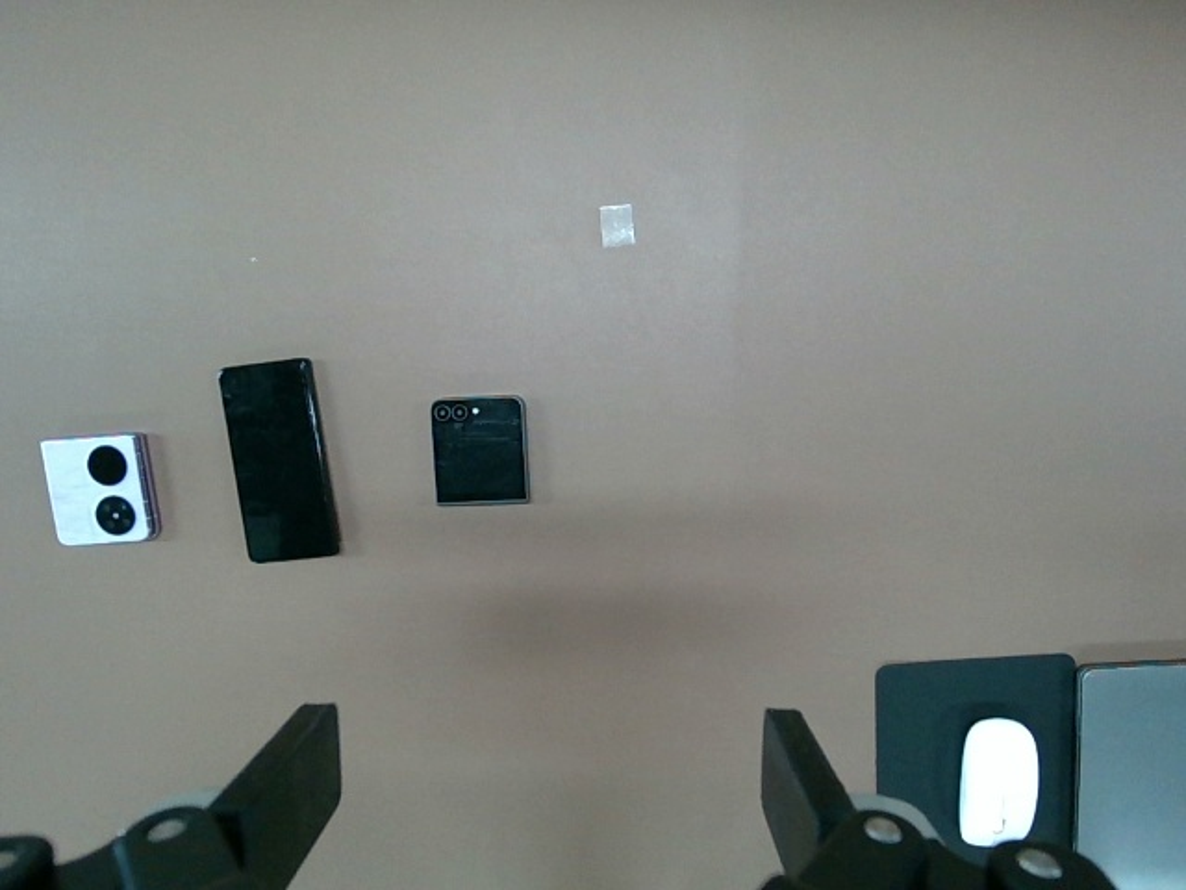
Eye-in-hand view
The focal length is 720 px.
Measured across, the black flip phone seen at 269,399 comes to 7.4 cm.
